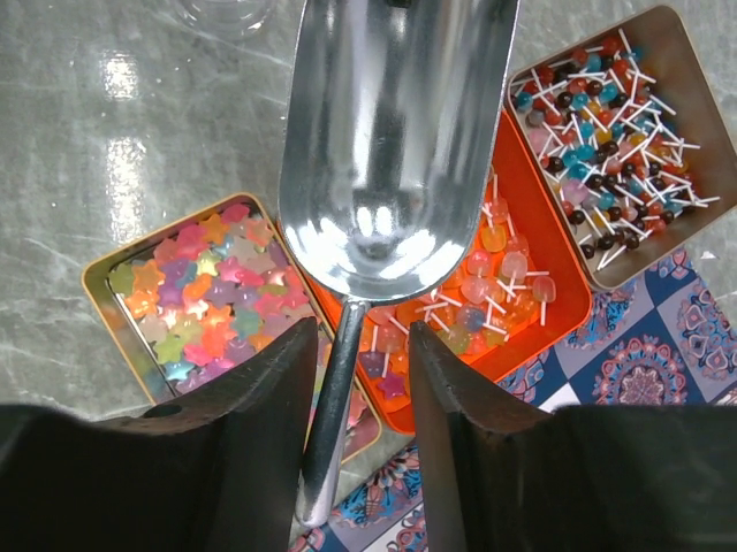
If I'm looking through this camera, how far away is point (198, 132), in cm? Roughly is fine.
33
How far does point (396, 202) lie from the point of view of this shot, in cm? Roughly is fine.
13
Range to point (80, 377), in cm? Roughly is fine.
31
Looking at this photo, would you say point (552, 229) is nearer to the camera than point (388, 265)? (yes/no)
no
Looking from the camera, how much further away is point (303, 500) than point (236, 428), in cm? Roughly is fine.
5
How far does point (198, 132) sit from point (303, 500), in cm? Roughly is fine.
29
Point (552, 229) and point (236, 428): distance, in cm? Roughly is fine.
32
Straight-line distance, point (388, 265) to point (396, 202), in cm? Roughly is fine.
2
